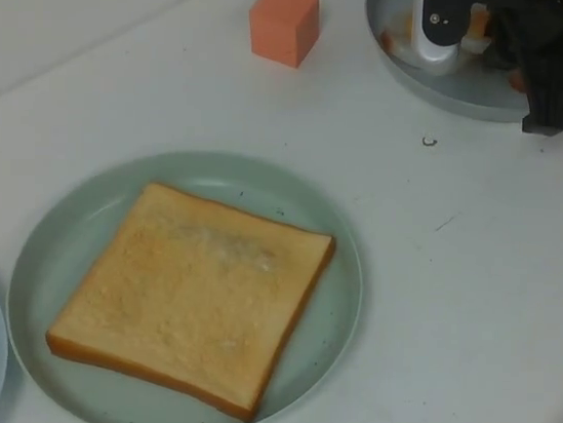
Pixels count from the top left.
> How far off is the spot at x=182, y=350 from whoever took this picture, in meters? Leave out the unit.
0.477
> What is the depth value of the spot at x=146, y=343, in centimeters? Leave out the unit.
48.0
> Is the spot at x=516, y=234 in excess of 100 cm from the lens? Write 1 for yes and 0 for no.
0
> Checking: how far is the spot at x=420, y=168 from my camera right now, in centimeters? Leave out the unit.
57.8
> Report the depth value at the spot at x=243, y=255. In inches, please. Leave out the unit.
20.2
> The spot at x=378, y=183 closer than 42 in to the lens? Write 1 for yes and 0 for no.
1
